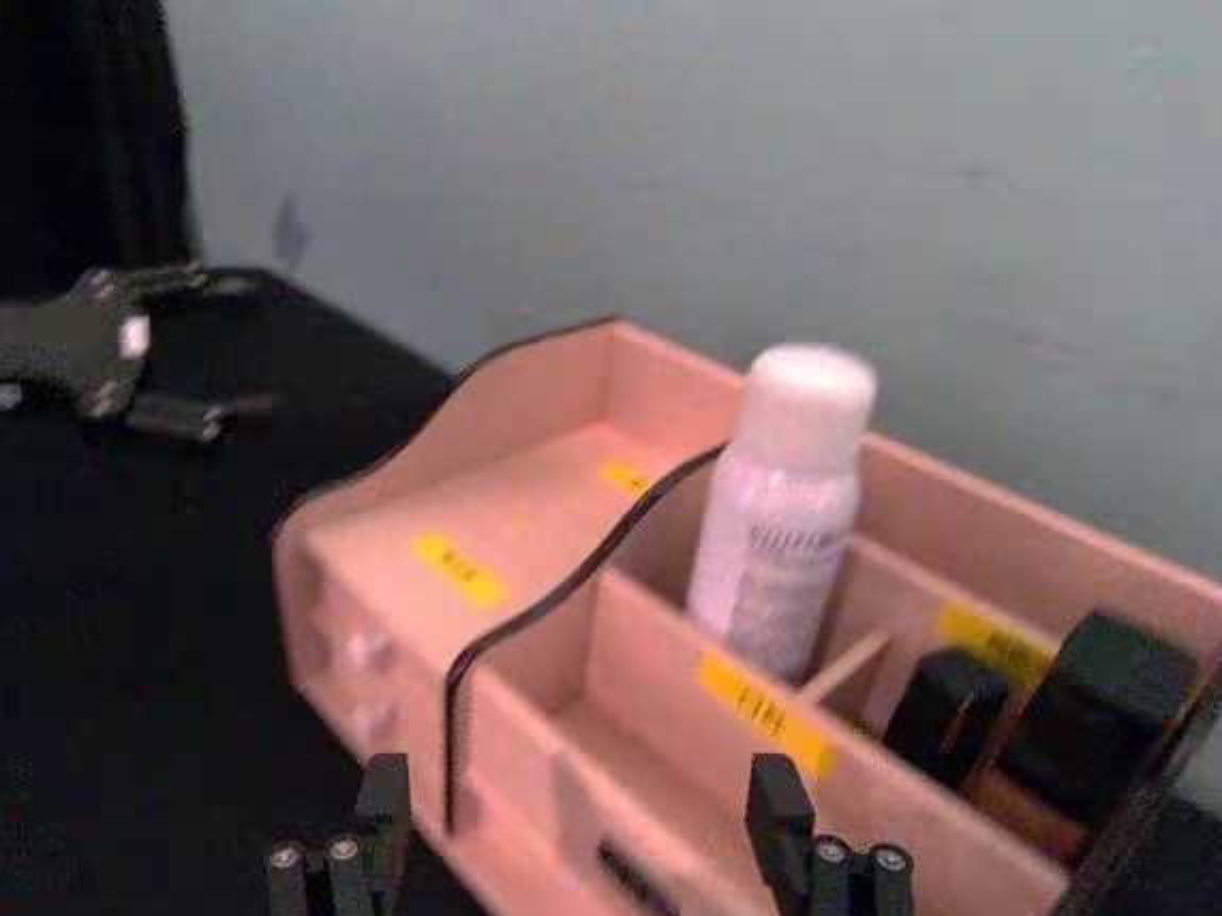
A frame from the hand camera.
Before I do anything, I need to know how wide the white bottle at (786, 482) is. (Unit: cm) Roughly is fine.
4 centimeters

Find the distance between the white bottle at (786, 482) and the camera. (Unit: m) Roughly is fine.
0.24 meters

